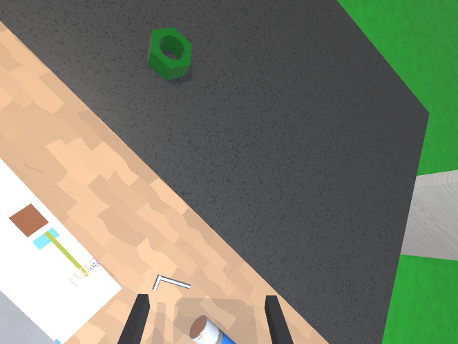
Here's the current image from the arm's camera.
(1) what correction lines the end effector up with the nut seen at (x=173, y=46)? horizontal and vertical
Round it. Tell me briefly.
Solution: It needs 0.04 m to the left and 0.15 m up.
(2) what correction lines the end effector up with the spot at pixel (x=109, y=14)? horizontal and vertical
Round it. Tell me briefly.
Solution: It needs 0.10 m to the left and 0.18 m up.
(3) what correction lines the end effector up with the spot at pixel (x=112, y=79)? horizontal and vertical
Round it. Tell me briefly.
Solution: It needs 0.09 m to the left and 0.12 m up.
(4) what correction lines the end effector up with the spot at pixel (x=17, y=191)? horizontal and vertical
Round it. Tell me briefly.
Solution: It needs 0.14 m to the left and 0.04 m up.
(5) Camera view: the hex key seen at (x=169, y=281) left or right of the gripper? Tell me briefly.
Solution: Left, I think.
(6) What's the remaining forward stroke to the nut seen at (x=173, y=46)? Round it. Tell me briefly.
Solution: The nut seen at (x=173, y=46): 0.18 m.
